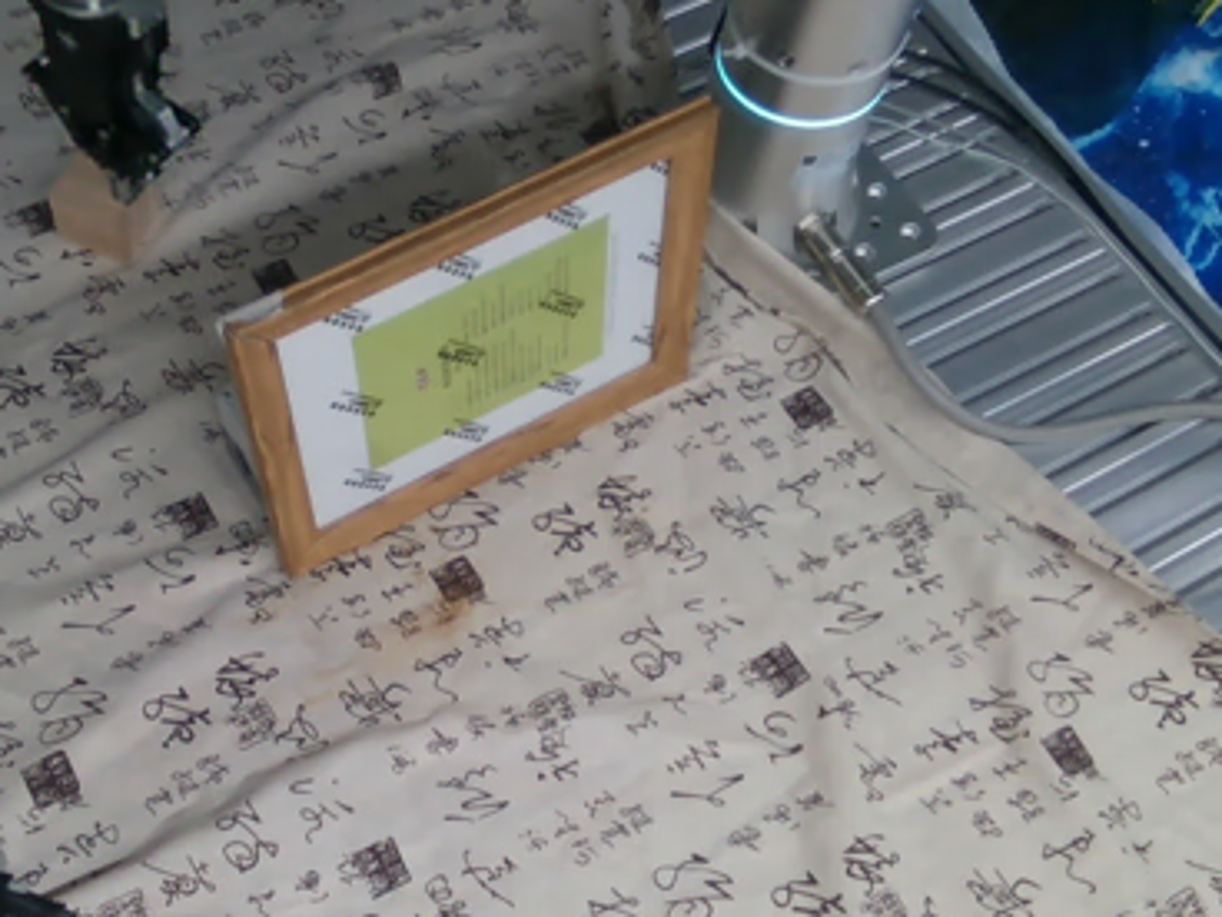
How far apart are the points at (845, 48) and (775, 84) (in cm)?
5.7
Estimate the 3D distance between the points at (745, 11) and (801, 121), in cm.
9.0
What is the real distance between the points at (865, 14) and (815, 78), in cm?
6.0
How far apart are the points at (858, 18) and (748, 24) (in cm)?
7.8
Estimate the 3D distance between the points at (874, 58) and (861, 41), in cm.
2.8
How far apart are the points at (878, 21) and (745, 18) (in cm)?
9.0
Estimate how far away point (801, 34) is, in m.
1.014
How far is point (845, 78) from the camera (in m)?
1.044
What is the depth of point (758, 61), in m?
1.055
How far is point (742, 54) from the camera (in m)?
1.066
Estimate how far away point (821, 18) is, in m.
0.997
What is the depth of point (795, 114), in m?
1.077
